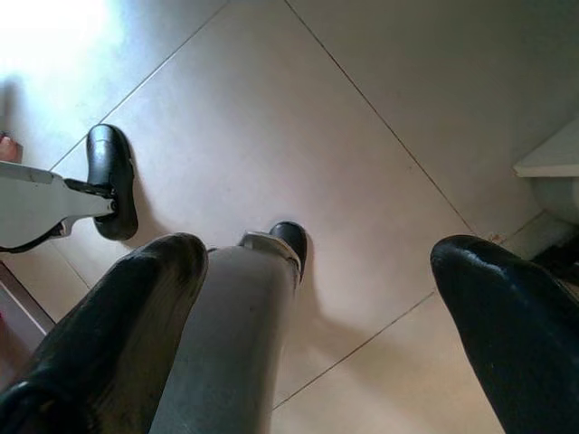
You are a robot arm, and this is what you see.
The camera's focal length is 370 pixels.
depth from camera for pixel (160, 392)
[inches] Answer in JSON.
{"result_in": 2.9}
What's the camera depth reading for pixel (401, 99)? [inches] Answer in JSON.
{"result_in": 21.8}
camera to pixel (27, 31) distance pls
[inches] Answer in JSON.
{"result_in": 23.0}
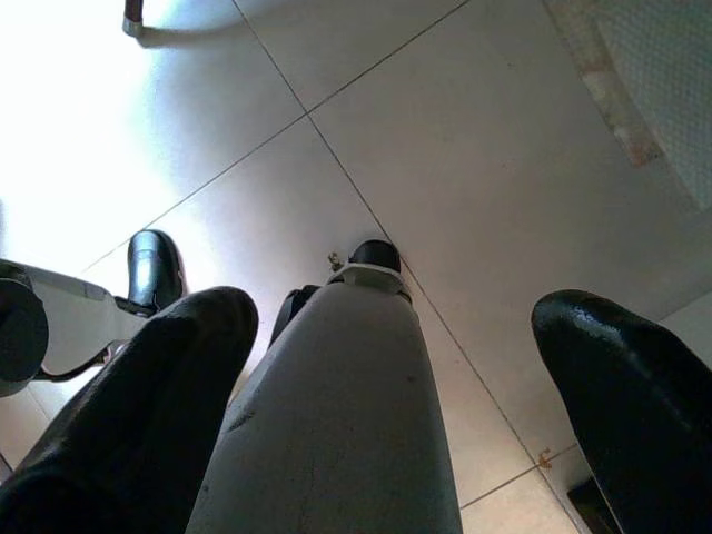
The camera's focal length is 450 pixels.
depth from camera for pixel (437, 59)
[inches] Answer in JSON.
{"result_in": 22.1}
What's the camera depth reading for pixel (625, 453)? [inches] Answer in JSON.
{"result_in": 2.8}
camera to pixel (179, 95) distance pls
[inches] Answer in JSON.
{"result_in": 23.4}
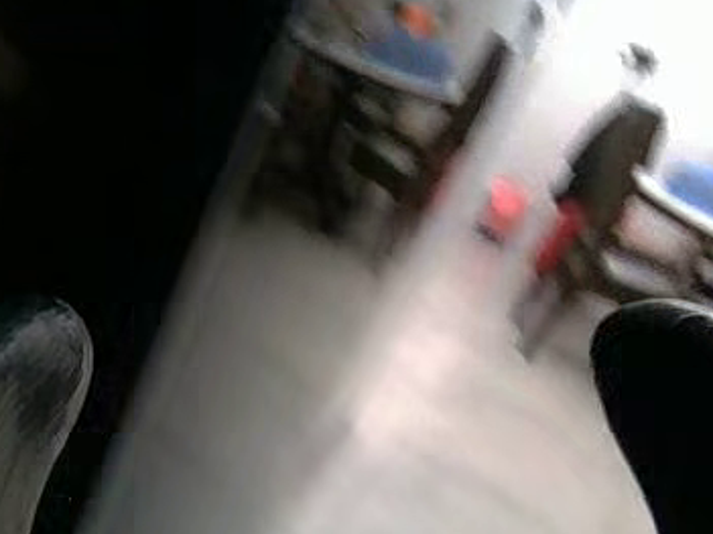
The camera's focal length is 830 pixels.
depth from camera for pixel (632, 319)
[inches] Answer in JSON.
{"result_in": 3.9}
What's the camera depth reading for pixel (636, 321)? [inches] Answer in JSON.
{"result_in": 3.8}
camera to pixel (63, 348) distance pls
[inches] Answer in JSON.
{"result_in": 3.6}
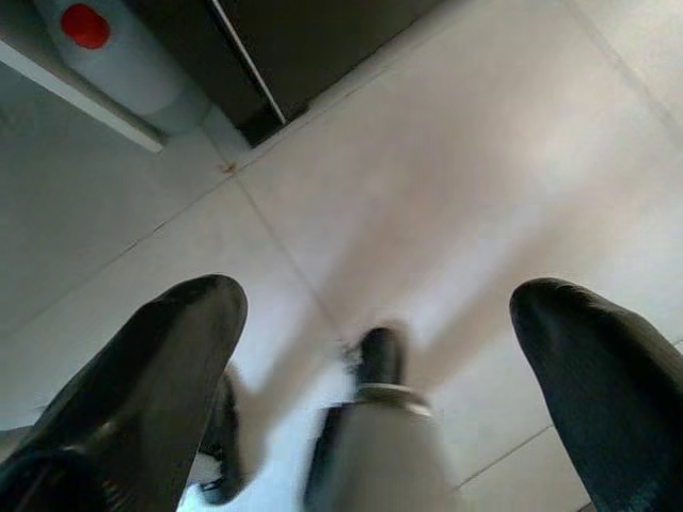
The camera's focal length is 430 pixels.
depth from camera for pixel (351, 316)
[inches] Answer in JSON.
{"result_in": 25.5}
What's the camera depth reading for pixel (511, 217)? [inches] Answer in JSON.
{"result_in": 25.0}
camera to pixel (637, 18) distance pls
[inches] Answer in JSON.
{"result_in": 25.4}
